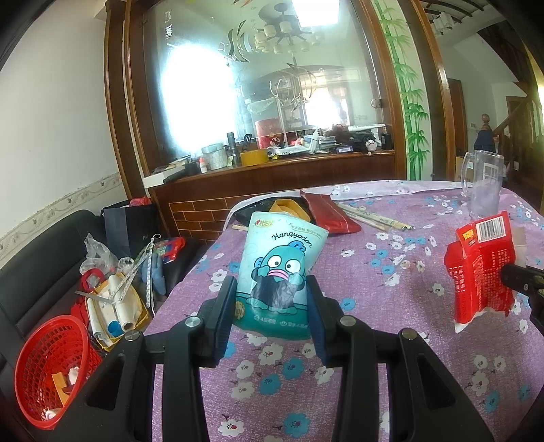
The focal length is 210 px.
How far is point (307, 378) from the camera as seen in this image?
0.146m

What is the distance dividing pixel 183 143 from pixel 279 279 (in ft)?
3.907

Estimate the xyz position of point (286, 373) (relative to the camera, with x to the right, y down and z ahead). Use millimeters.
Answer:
(14, 131, 155)

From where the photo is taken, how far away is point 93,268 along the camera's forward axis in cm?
67.7

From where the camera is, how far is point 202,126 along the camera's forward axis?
3.174 ft

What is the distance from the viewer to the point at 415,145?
2.372 feet

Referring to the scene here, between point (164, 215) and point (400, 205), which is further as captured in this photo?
point (164, 215)

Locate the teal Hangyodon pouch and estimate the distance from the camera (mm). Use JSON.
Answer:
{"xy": [278, 272], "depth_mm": 111}

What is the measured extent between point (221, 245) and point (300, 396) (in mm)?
305

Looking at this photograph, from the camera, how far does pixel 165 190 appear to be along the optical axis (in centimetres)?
98.8

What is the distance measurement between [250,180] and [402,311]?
707mm

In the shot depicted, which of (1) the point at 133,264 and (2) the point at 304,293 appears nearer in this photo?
(2) the point at 304,293

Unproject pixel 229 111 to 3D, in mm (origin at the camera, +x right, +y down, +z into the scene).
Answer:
(-199, -557, 884)

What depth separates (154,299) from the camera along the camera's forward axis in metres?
0.661

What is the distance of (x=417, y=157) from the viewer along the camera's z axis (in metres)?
0.744

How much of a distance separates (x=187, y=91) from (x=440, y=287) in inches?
50.30

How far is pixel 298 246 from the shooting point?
4.66 inches

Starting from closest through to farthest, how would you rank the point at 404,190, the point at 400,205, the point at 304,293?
1. the point at 304,293
2. the point at 400,205
3. the point at 404,190
